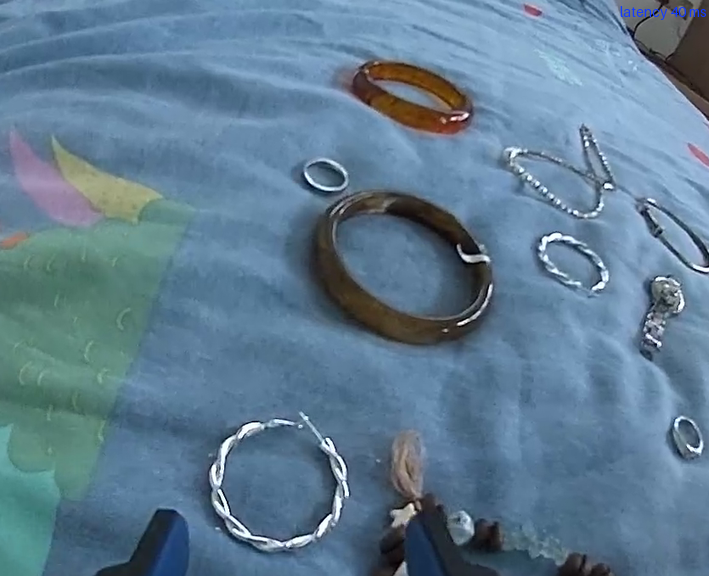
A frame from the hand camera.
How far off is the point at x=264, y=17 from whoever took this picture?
roughly 34 cm
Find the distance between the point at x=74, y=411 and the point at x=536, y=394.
roughly 16 cm
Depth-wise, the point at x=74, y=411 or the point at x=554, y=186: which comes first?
the point at x=74, y=411
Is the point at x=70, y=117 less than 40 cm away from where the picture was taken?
yes
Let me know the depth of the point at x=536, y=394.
roughly 19 cm
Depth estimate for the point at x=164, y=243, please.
roughly 18 cm
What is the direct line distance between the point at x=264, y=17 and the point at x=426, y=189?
roughly 20 cm
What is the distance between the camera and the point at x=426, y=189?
roughly 25 cm
